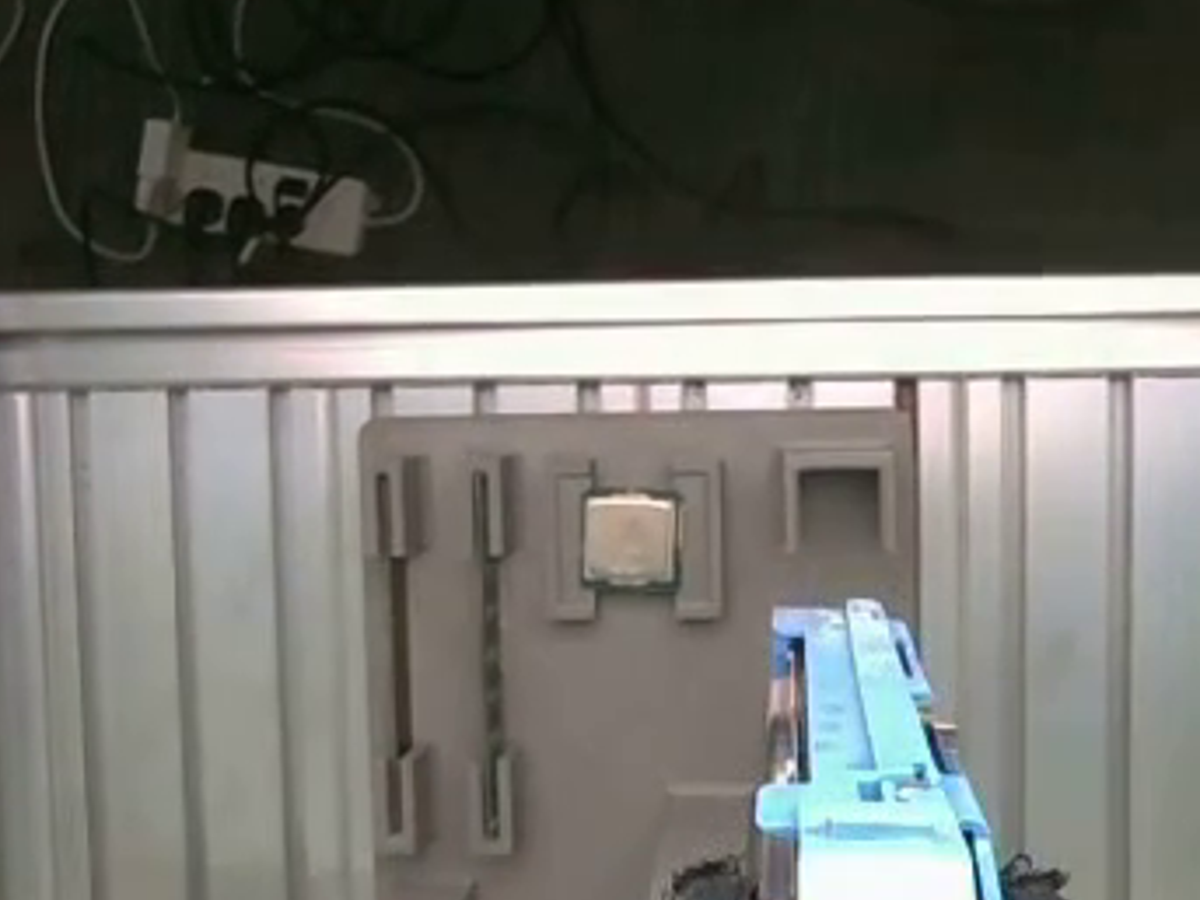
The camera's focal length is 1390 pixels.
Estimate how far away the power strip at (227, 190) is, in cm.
133.7
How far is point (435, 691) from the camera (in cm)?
52.2
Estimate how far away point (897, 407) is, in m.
0.515
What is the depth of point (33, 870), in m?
0.541
